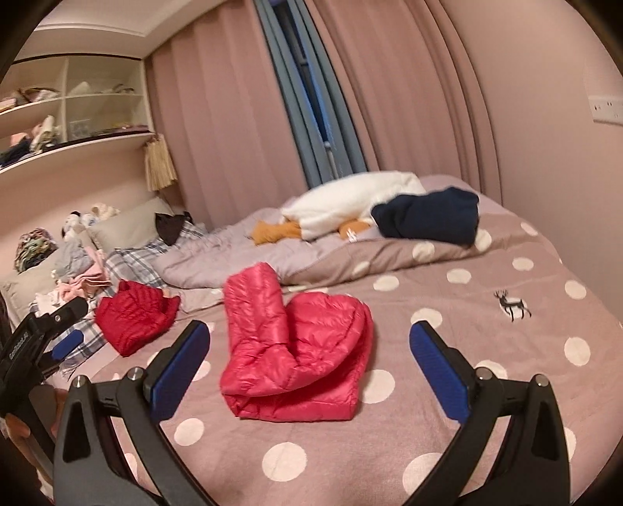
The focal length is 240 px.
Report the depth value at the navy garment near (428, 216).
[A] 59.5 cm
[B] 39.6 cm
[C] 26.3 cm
[A] 59.5 cm
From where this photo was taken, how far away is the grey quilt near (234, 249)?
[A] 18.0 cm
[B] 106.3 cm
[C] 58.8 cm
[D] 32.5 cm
[B] 106.3 cm
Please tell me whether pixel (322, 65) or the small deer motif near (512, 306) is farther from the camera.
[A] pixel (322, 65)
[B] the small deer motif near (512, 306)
[A] pixel (322, 65)
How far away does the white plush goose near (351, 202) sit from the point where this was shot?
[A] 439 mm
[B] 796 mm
[B] 796 mm
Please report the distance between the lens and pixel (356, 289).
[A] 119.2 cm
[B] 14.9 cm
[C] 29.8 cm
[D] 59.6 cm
[D] 59.6 cm
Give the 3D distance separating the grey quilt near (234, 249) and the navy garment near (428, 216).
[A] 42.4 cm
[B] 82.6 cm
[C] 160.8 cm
[B] 82.6 cm
